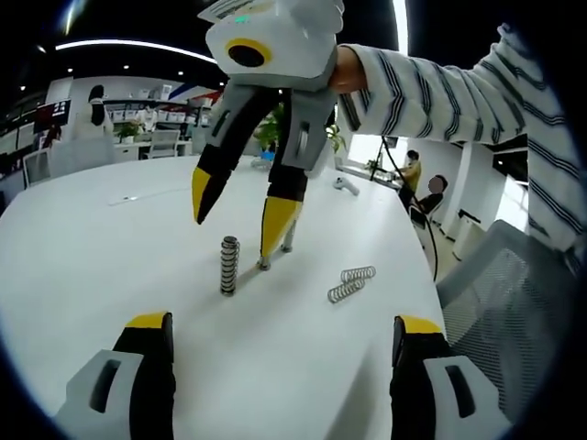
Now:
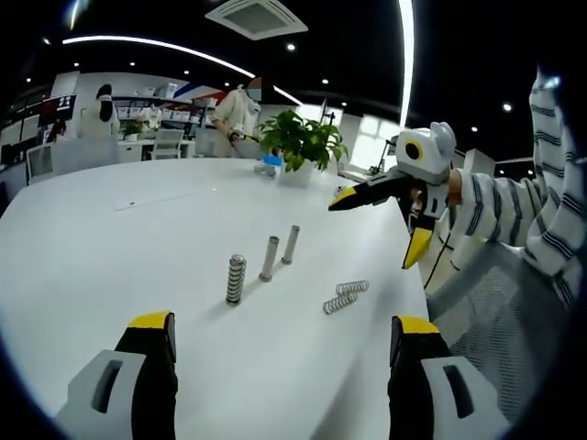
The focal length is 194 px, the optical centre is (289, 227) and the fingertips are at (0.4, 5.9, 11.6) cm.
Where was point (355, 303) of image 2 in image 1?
[363, 290]
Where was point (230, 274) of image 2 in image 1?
[223, 259]
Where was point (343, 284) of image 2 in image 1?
[348, 270]
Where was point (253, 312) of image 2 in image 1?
[250, 301]
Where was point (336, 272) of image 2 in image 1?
[339, 259]
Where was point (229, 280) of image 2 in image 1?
[222, 266]
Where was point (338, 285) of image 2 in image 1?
[343, 271]
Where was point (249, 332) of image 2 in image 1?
[245, 323]
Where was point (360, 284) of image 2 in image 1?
[367, 270]
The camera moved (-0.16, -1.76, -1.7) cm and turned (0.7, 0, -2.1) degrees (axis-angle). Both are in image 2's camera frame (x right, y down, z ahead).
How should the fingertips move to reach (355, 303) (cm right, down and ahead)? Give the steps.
Same point in image 1: (363, 290)
Lens distortion: small
Corrected for the turn = (363, 290) rotated by (-0.7, 0, 2.1) degrees = (361, 295)
Shift in y = 295 − 303 = -8 px, too small to triangulate
Depth ≈ 23.2 cm
Right of the camera ≈ 8.8 cm
Down from the camera ≈ 10.0 cm
Offset = (right, down, depth) − fingertips = (8.8, 10.0, 23.2) − (0.4, 5.9, 11.6) = (8.4, 4.1, 11.6) cm
Between the fingers? no
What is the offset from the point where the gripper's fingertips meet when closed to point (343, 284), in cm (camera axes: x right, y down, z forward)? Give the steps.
Same point in image 1: (348, 270)
Lens distortion: small
Corrected for the turn = (348, 270) rotated by (-0.7, 0, 2.1) degrees = (347, 275)
Shift in y = 275 − 284 = -9 px, too small to triangulate
Depth ≈ 25.0 cm
Right of the camera ≈ 7.5 cm
Down from the camera ≈ 7.8 cm
Offset = (right, down, depth) − fingertips = (7.5, 7.8, 25.0) − (0.4, 5.9, 11.6) = (7.1, 1.9, 13.4) cm
Between the fingers? no
